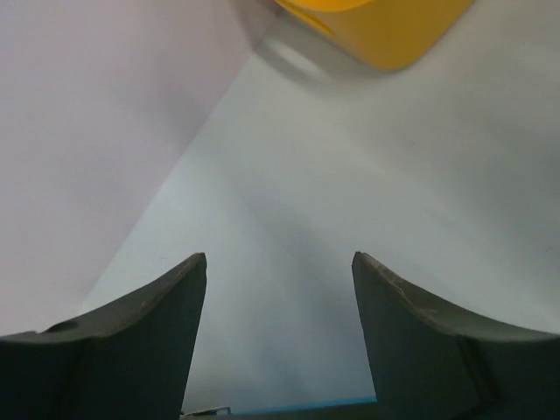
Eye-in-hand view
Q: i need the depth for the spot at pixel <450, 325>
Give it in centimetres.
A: Estimated at 6.7 cm.
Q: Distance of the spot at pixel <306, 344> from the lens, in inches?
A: Estimated at 13.1 in.
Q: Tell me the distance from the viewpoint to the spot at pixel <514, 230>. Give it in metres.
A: Roughly 0.258 m.
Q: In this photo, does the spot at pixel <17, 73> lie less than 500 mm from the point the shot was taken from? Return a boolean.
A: True
